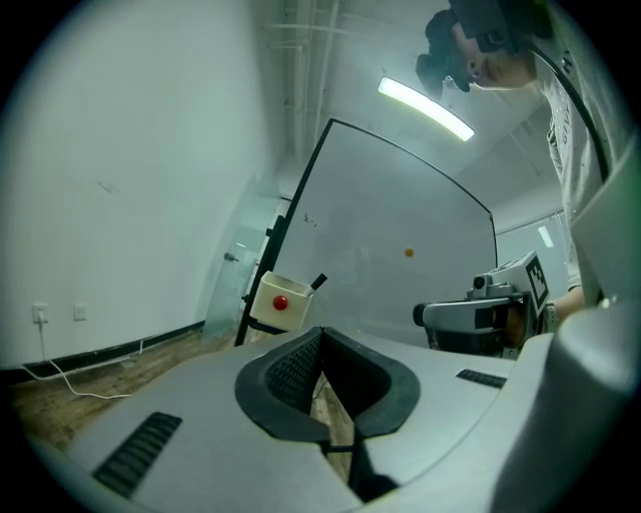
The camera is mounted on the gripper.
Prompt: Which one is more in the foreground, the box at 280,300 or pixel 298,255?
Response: The box at 280,300

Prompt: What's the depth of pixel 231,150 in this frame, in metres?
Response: Approx. 1.393 m

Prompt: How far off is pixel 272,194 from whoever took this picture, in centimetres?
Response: Approx. 274.1 cm

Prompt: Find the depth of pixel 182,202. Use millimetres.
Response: Approx. 1036 mm

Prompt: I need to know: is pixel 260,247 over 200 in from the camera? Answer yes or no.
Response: No

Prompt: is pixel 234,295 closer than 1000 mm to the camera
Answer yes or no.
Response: No

